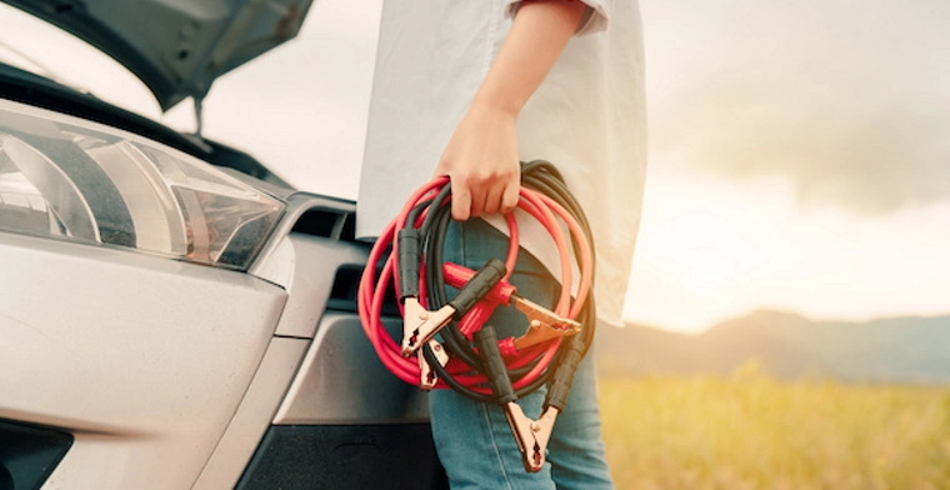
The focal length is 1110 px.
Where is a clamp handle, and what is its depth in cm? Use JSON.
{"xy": [478, 286], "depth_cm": 110.5}
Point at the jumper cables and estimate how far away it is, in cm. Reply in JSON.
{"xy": [476, 304], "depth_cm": 111.9}
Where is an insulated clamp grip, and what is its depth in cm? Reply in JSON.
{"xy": [494, 365], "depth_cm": 111.2}
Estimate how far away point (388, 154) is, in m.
1.292
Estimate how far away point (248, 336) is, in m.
1.253
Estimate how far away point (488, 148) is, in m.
1.112
